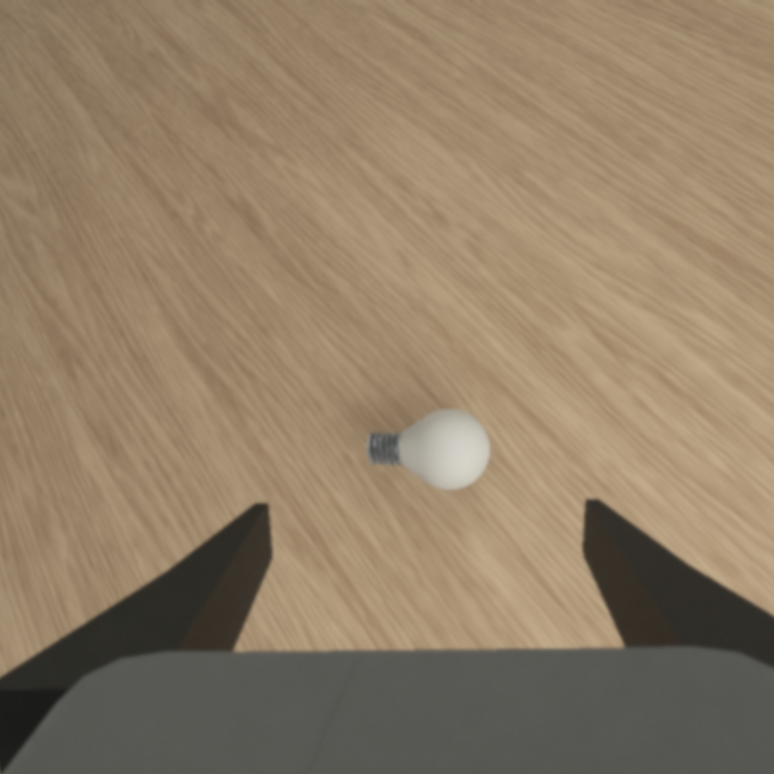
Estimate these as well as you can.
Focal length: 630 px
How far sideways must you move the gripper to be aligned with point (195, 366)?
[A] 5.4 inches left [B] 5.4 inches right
A
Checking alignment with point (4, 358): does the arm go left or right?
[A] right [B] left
B
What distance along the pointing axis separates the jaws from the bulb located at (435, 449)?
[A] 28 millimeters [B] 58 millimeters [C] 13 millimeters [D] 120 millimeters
D
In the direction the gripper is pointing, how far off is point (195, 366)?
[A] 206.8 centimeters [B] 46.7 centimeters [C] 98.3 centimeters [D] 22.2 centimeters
D
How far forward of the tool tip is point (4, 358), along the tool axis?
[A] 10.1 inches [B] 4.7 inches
A
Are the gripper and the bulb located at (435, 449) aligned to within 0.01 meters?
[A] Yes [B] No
B
